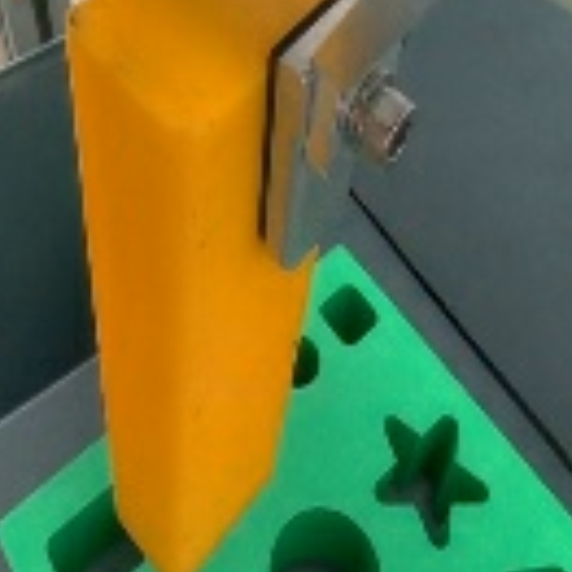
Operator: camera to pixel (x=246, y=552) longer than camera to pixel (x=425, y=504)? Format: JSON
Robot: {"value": false}
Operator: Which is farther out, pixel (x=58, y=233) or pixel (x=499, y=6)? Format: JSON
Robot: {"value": "pixel (x=499, y=6)"}
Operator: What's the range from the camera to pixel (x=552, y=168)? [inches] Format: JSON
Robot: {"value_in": 16.8}
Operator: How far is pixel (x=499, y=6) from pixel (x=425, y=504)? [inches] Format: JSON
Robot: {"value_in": 9.3}
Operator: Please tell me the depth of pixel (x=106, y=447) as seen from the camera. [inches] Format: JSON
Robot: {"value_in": 13.4}
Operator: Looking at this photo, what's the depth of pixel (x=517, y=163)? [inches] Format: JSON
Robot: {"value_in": 17.3}
